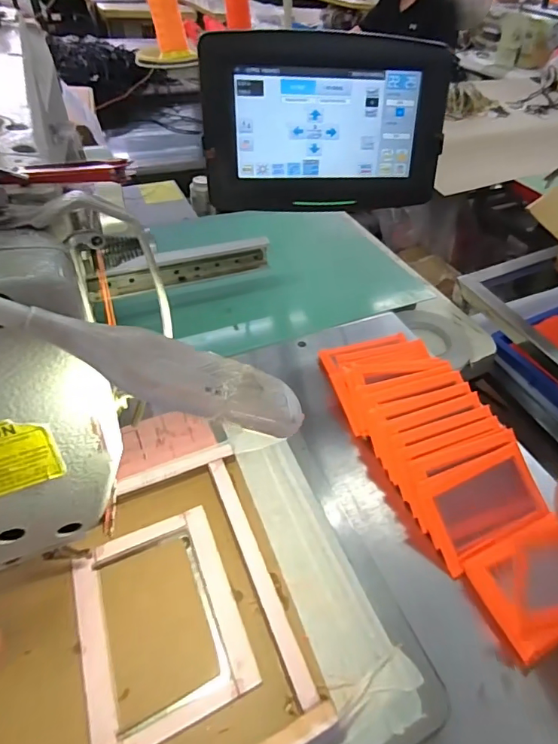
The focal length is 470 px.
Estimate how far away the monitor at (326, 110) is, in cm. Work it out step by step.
Edge pixels: (201, 120), (444, 120)
Physical span ~ 20.7 cm
Apparent span = 444 - 201 = 243 px
Depth = focal length * physical span / apparent span = 470 * 20.7 / 243 = 40.0 cm
